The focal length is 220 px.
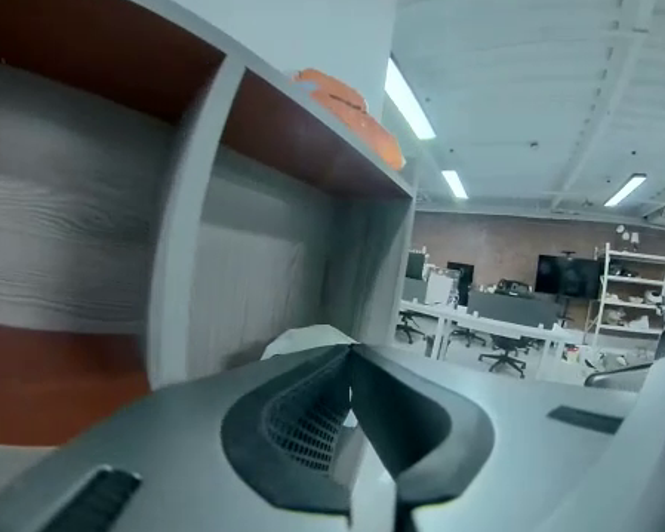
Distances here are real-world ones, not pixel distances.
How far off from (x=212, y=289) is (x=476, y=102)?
9.024 ft

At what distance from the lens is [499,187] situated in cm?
348.3

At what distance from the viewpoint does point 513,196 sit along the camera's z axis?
367.4 centimetres

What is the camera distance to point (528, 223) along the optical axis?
3723 mm

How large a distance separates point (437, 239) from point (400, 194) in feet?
17.264

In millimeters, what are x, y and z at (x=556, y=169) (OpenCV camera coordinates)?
(3393, -1342, 2237)

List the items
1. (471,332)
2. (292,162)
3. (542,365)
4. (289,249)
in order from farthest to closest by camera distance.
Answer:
(471,332) > (542,365) > (289,249) > (292,162)

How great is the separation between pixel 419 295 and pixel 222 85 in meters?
2.551

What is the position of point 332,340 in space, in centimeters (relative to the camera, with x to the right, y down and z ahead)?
(-0.1, 9.0, 27.0)

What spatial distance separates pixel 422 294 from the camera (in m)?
2.362

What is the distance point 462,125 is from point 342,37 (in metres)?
2.710

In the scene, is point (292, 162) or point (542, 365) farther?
point (542, 365)

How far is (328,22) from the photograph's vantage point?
251 millimetres

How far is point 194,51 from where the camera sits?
0.074 meters

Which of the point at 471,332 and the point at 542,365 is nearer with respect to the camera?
the point at 542,365

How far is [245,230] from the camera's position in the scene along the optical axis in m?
0.250

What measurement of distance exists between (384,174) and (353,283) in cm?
17.1

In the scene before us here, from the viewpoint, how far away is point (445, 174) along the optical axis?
116.65 inches

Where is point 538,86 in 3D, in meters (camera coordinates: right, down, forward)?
(1.855, -1.555, 1.122)

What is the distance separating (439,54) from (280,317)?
2246 millimetres

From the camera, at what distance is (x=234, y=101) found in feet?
0.395

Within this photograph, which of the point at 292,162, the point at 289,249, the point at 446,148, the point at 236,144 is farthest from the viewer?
the point at 446,148

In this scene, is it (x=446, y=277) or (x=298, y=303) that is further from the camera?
(x=446, y=277)
